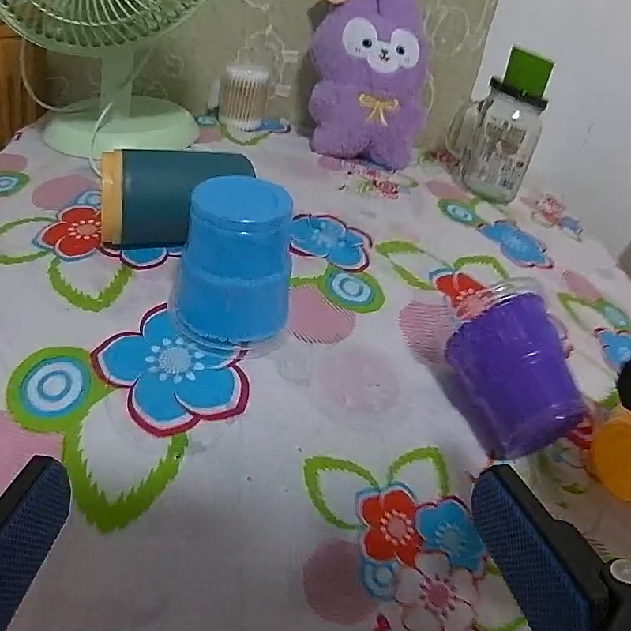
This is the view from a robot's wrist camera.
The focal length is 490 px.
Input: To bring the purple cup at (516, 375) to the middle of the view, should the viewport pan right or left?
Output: Right.
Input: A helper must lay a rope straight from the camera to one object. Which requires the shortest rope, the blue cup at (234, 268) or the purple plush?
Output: The blue cup.
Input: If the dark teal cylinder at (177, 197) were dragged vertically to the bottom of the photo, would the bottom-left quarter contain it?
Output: Yes.
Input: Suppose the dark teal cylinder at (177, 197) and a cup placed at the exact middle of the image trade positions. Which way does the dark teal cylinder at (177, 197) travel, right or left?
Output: Right.
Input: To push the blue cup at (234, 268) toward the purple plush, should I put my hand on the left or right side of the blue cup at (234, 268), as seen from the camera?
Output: Left.
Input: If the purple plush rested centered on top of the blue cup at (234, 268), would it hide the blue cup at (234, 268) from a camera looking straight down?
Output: Yes.
